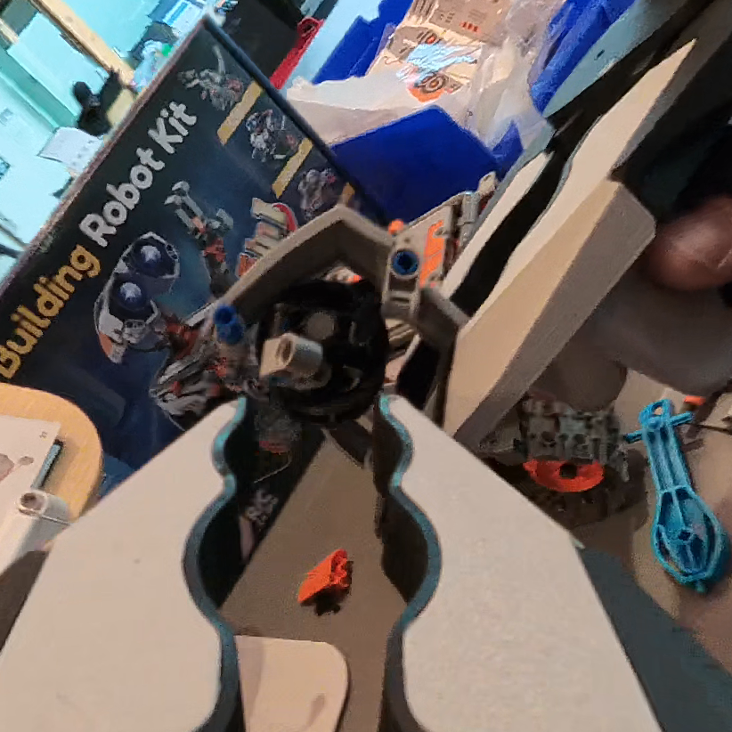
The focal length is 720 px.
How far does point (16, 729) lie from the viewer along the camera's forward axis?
2.48 inches

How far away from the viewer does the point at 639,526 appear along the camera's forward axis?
1.021 feet

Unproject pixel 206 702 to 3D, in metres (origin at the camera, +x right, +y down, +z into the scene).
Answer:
(-0.016, 0.035, 0.067)

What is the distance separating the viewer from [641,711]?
0.070m

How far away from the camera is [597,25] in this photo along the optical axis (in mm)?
548

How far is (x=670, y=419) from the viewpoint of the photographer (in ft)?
1.040

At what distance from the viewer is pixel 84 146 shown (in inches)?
175.13

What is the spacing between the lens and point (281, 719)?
36.2cm

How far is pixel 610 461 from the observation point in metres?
0.303

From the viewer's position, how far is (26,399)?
14.46 inches
